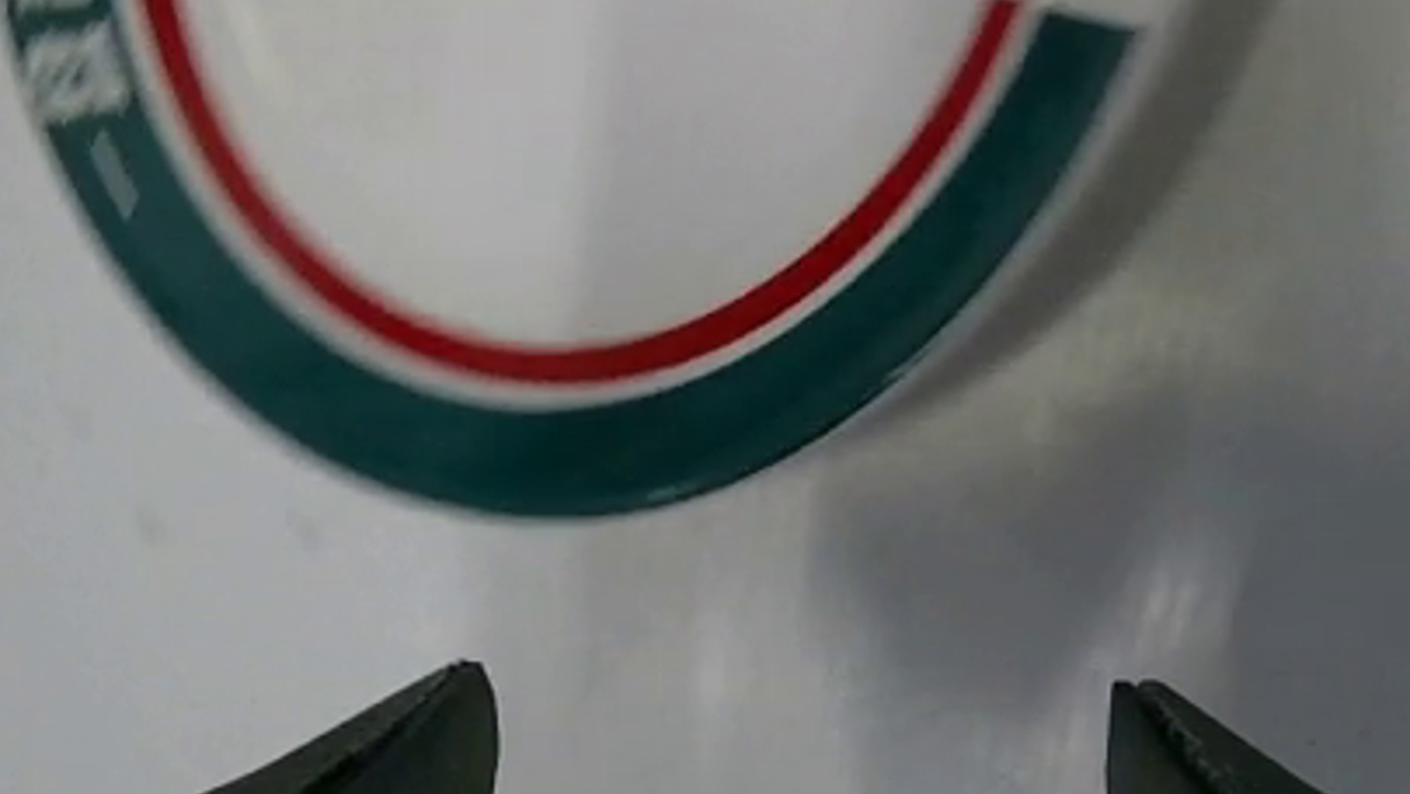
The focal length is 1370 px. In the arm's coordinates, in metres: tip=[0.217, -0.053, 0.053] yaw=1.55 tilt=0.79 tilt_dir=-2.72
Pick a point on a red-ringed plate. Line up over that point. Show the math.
Red-ringed plate: at (611, 412)
Going straight down, the gripper lands at: (946, 617)
Offset right in the image ≈ -0.048 m
Offset up in the image ≈ 0.028 m
Image right, in the arm's axes = (cos(yaw), sin(yaw)) = (cos(1.55), sin(1.55)) = (0.021, 1.000)
Image up, in the arm's axes = (-sin(yaw), cos(yaw)) = (-1.000, 0.021)
Move = offset right * image right + offset up * image up = -0.048 * (0.021, 1.000) + 0.028 * (-1.000, 0.021) = (-0.029, -0.047) m
New position = tip + move = (0.217, -0.053) + (-0.029, -0.047) = (0.188, -0.100) m
Length of the move = sqrt((-0.029)^2 + (-0.047)^2) = 0.055 m
Already lined up (within 0.02 m)? 0.055 >= 0.02, so no
